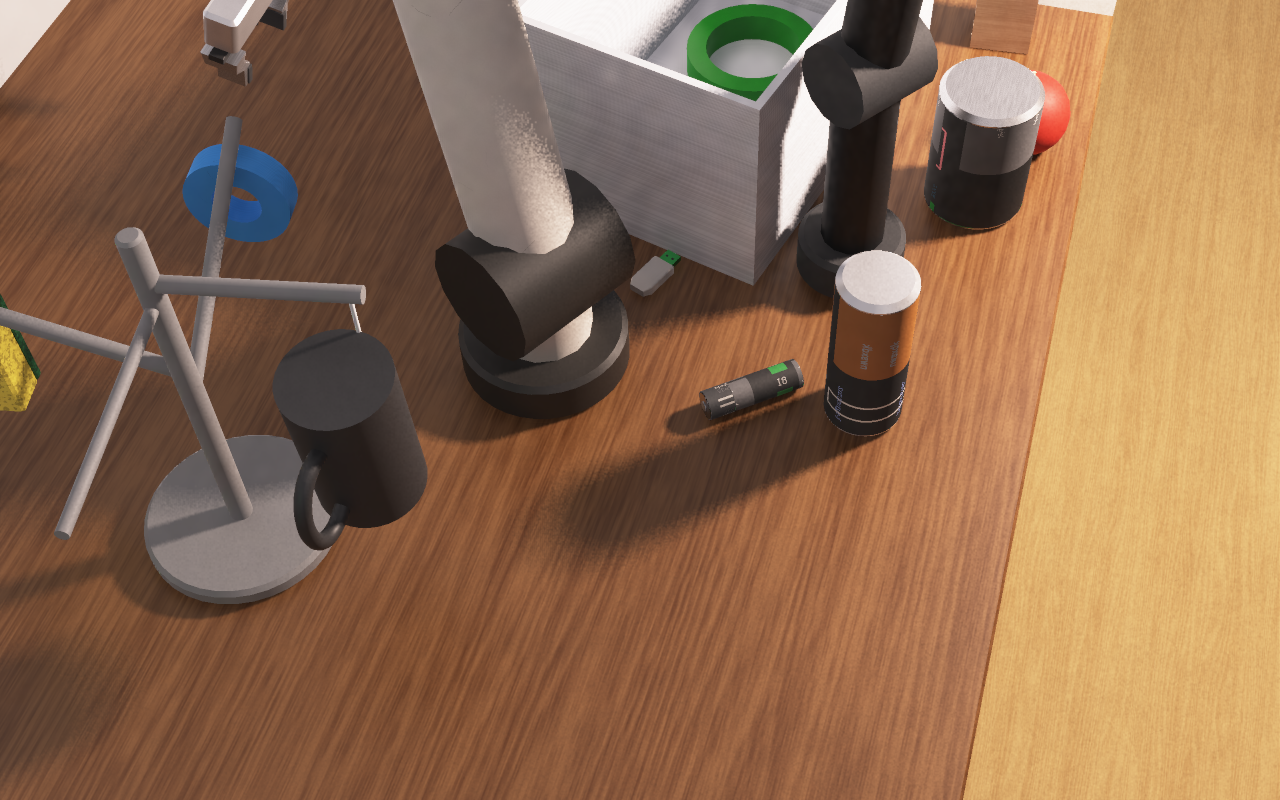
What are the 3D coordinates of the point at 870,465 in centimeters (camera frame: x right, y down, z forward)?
(15.4, 4.4, 107.1)

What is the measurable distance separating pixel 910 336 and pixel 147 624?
51.6 cm

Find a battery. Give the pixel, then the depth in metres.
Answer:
[751, 389], 1.089 metres

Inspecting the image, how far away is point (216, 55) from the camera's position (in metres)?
1.139

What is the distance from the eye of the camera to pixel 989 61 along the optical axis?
1.149 metres

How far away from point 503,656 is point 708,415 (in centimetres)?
22.2

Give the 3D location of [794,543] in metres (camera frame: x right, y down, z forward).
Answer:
(0.100, 0.093, 1.036)

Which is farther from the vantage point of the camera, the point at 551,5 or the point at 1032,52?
the point at 1032,52

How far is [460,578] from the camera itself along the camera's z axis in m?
1.028

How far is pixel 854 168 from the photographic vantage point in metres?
1.075

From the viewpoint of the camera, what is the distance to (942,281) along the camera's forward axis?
1.169 meters

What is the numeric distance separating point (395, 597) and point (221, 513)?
0.131 meters

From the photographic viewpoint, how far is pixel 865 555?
102.8 centimetres

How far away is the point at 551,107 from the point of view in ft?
3.770

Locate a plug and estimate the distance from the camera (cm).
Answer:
(654, 273), 117.1 cm

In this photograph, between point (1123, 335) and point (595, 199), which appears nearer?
point (595, 199)

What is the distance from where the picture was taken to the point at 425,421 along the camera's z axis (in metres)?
1.106

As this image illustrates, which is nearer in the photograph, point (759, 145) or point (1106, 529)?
point (759, 145)

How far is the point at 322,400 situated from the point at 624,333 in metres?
0.296
